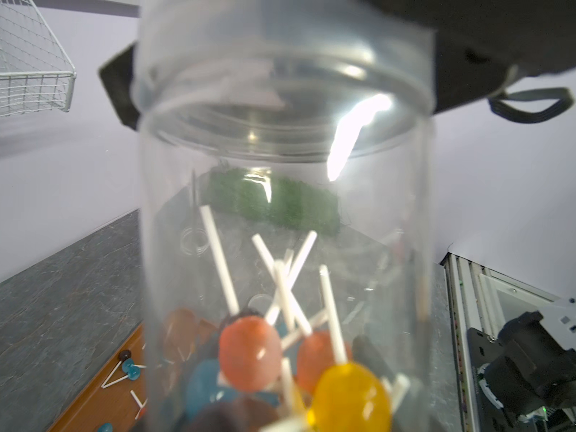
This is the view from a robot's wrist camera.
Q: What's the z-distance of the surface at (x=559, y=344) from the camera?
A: It's 11.2in away.
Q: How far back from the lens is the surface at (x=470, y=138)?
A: Roughly 20.5in from the viewpoint.
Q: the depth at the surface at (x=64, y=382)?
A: It's 11.7in away.
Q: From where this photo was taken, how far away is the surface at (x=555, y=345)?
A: Around 11.3in.
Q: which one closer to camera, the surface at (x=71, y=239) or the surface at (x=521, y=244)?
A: Should be the surface at (x=71, y=239).
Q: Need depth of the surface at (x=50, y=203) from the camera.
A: Roughly 16.7in from the viewpoint.
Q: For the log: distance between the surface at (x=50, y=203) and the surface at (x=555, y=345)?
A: About 30.1in.
